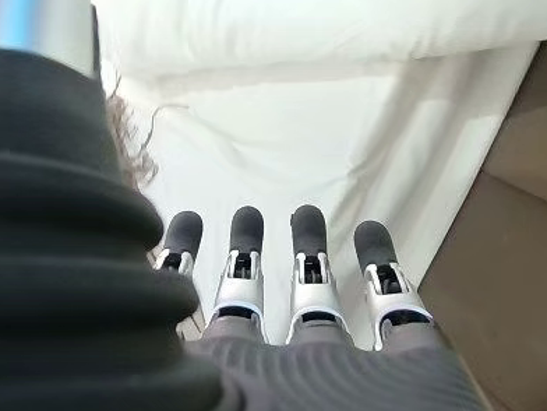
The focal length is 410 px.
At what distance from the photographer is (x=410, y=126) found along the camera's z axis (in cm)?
46.4

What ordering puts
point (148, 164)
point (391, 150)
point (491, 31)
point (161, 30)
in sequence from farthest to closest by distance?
1. point (148, 164)
2. point (161, 30)
3. point (391, 150)
4. point (491, 31)

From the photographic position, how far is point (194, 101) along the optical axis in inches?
29.87

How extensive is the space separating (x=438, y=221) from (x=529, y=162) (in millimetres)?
117

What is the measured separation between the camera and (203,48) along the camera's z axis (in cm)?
58.8

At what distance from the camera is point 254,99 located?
2.022 ft

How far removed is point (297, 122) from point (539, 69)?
0.27 metres

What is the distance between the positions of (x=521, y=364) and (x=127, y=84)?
0.99 meters

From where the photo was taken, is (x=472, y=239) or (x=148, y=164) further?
(x=148, y=164)

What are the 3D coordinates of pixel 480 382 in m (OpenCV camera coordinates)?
(0.239, 0.205, 0.524)

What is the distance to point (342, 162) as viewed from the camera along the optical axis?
48.0 centimetres

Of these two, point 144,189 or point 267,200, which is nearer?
point 267,200

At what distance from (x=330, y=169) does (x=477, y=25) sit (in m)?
0.20

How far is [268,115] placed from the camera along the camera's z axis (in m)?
0.58

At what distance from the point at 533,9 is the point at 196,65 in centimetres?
46.7

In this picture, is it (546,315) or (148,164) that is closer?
(546,315)

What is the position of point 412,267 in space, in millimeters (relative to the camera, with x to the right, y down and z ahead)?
(177, 80, 565)

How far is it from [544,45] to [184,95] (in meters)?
0.57

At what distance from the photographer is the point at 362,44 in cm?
41.5

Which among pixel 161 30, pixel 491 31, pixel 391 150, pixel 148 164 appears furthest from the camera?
pixel 148 164

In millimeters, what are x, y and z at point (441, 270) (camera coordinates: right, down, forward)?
(211, 82, 556)

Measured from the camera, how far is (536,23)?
35.0cm

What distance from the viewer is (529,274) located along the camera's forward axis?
490 millimetres
